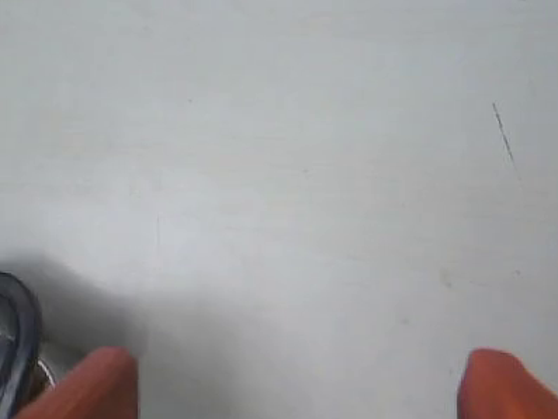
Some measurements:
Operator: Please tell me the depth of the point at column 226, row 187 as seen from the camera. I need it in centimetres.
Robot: approx. 37.6 cm
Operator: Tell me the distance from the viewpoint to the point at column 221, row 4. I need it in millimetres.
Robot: approx. 402 mm
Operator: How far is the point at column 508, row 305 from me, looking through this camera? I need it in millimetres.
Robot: approx. 291 mm
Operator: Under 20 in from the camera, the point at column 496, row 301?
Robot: yep
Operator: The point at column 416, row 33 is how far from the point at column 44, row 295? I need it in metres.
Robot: approx. 0.267 m
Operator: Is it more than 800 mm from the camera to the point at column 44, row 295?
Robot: nope
